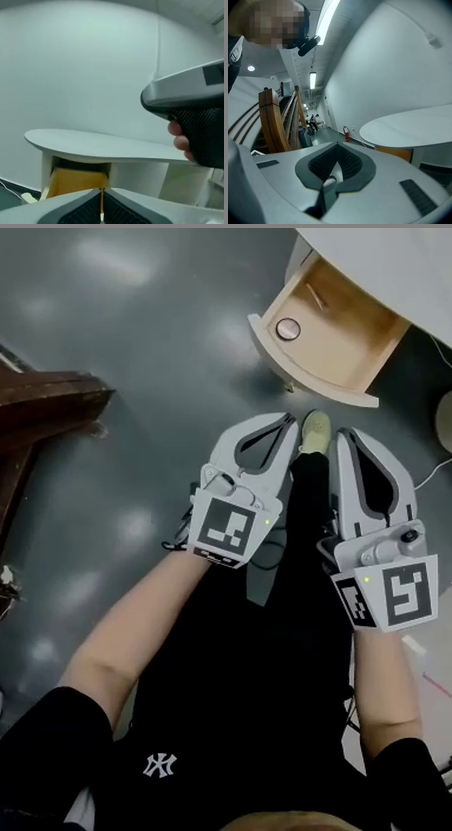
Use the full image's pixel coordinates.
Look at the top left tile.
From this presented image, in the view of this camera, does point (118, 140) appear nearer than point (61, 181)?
No

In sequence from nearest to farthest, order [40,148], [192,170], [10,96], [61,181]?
[40,148] → [61,181] → [192,170] → [10,96]

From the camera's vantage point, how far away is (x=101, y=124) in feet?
3.16

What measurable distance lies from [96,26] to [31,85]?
0.83 m

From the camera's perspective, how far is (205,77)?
9.0cm

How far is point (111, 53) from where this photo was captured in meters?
1.03

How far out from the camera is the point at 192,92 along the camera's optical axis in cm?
9.8

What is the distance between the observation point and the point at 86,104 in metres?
0.96

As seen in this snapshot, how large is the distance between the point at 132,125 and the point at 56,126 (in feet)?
2.15

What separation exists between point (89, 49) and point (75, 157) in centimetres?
100.4

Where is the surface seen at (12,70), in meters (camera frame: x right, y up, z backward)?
(-0.973, 0.452, -0.913)

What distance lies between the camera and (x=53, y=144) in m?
0.36

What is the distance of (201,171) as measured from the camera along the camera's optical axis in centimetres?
55.9

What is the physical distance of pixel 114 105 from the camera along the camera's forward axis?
987 mm

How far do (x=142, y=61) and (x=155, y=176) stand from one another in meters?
1.09

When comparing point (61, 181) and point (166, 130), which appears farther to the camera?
point (166, 130)

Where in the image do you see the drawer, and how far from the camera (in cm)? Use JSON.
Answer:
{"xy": [76, 181], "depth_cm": 42.4}

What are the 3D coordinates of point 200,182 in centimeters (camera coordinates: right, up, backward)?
(58.5, -42.6, -55.6)
